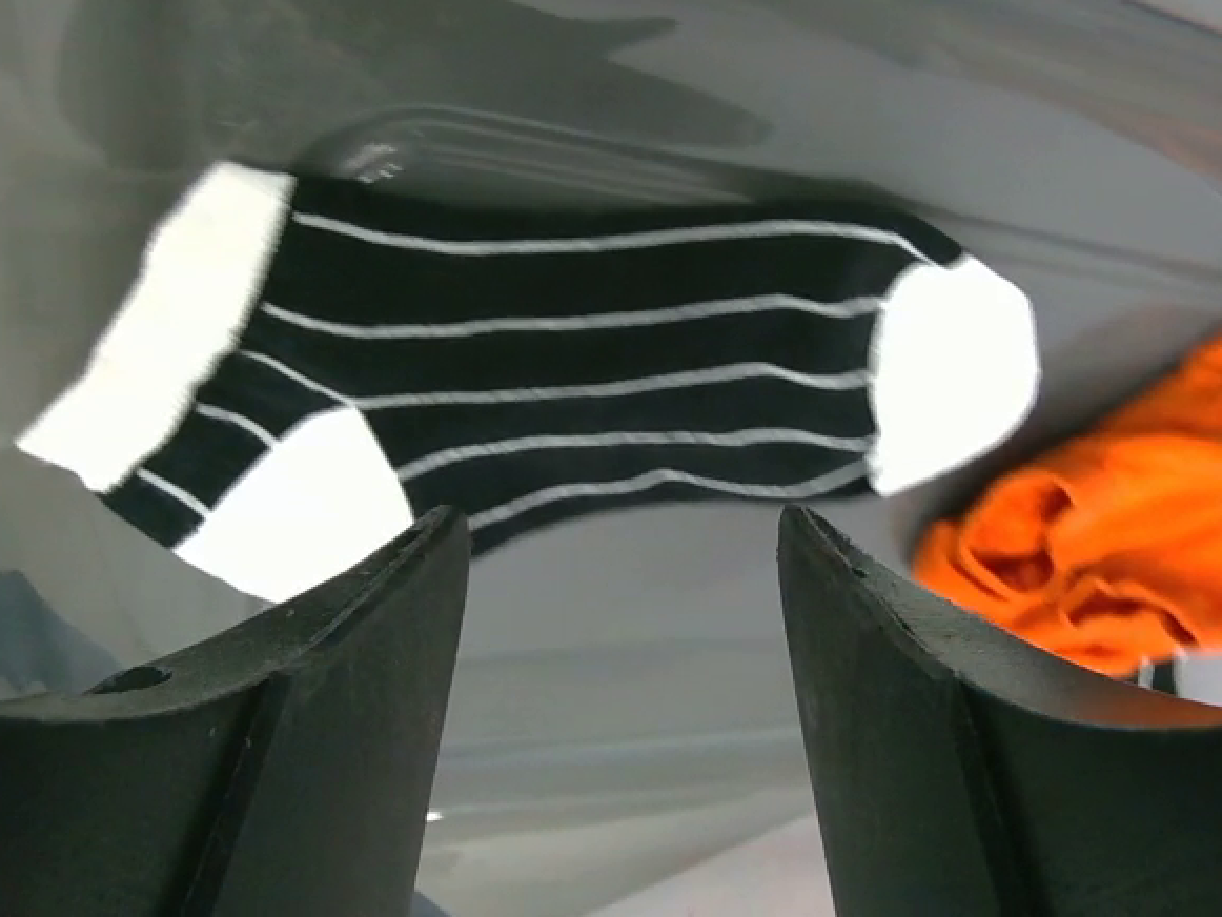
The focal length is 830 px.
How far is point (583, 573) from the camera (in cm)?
22.1
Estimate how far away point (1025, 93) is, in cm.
17.4
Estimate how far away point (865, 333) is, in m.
0.190
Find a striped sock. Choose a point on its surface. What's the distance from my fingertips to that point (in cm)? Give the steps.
Where the fingertips would meet: pixel (620, 531), depth ≈ 14.9 cm
Striped sock: pixel (518, 369), depth ≈ 17.5 cm
Ahead = object depth - fingertip depth = 17.5 - 14.9 = 2.6 cm
Right of the fingertips ≈ -2.2 cm
Down from the fingertips ≈ -3.1 cm
Straight-line distance = sqrt(ahead^2 + right^2 + down^2) = sqrt(2.6^2 + (-2.2)^2 + (-3.1)^2) = 4.6 cm
